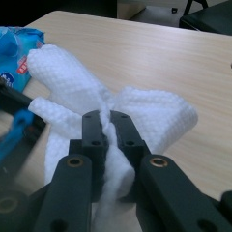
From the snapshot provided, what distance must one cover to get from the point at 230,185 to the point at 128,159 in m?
0.184

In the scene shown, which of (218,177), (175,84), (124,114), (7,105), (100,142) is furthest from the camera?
(175,84)

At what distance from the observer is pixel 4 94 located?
16.0 centimetres

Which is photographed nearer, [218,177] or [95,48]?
[218,177]

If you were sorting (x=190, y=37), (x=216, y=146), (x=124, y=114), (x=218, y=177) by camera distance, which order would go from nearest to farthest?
1. (x=124, y=114)
2. (x=218, y=177)
3. (x=216, y=146)
4. (x=190, y=37)

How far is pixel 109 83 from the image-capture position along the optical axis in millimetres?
350

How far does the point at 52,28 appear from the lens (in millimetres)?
535

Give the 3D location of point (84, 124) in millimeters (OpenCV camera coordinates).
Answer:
(-13, 3, 87)

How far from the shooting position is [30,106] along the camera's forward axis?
11.2 centimetres

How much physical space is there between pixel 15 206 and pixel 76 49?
429 mm

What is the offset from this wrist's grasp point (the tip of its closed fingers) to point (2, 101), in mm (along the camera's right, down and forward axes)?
(-88, -18, 52)

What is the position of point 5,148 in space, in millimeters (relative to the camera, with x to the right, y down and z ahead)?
(-76, 22, 135)

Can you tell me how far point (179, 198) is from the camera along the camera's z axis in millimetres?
56

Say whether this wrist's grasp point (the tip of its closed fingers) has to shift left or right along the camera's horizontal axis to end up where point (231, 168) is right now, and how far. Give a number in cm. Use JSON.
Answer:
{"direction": "right", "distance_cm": 12.4}

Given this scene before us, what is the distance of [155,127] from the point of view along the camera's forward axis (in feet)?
0.336

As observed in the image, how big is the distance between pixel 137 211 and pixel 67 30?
20.52 inches

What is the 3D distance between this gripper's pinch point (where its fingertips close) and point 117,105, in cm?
1.4

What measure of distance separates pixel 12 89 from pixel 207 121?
0.755 ft

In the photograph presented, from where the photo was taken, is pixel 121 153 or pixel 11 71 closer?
pixel 121 153

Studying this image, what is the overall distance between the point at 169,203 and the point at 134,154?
0.027 metres

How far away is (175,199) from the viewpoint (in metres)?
0.055

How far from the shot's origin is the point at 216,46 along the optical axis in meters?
0.390

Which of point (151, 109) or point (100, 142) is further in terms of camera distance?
point (151, 109)

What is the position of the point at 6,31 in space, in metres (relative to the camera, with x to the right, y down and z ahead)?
(-0.195, -0.151, 0.349)

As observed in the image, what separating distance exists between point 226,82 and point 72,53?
0.283 m

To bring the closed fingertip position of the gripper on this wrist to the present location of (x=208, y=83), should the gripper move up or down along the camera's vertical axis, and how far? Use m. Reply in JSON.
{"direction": "up", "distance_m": 0.054}

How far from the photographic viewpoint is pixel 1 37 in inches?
13.28
